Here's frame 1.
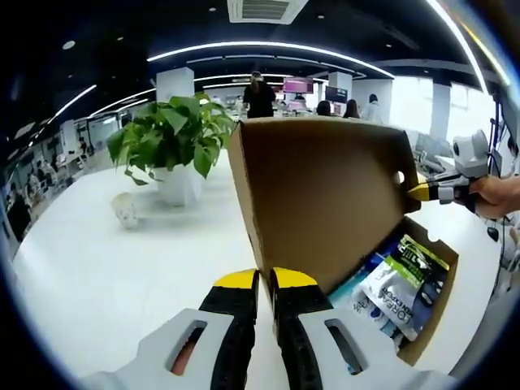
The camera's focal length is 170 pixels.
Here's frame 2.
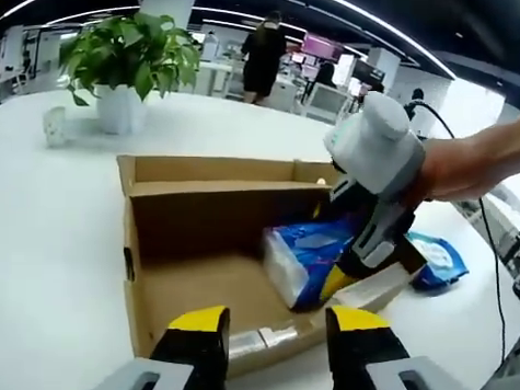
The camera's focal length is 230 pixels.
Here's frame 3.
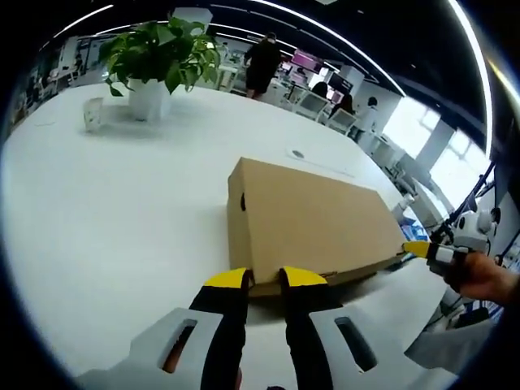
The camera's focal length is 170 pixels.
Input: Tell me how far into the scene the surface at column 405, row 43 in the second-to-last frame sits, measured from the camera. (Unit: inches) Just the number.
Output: 153.5
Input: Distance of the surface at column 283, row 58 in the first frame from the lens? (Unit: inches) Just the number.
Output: 168.0
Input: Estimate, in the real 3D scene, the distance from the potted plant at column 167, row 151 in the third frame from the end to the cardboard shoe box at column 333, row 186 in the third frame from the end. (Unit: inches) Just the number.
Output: 13.3
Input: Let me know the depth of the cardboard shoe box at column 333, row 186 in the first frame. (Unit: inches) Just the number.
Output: 7.0
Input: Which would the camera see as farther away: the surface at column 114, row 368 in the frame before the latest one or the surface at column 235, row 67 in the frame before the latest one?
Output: surface at column 235, row 67 in the frame before the latest one
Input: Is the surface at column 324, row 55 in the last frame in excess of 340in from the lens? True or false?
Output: False
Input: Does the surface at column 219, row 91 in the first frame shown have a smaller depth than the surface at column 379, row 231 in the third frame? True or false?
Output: False
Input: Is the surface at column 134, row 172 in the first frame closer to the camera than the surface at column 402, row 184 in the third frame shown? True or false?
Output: True
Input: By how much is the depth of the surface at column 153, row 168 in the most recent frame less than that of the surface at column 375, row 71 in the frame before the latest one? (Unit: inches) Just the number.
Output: 120.1
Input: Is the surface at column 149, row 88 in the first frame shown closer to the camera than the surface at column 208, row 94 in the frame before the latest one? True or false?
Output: False
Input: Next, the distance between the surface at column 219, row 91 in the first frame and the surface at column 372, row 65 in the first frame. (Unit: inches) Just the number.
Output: 212.2
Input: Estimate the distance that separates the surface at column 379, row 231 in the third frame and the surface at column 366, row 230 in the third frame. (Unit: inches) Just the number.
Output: 1.4
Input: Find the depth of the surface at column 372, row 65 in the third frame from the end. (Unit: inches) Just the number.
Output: 134.5
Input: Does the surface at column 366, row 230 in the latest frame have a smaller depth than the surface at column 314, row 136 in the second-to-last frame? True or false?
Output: True
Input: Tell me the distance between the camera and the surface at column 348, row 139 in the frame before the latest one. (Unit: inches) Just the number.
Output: 6.8
